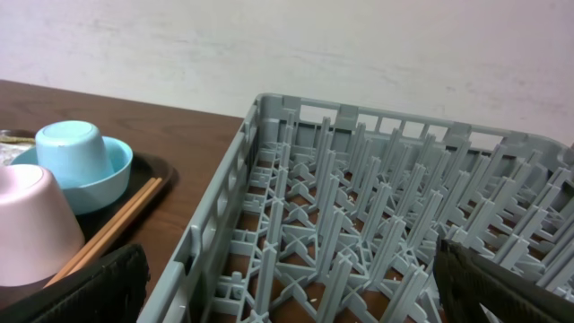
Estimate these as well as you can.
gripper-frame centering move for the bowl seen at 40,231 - Left by 20.0 cm, down by 8.0 cm.
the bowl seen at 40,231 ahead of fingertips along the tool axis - 11.7 cm.
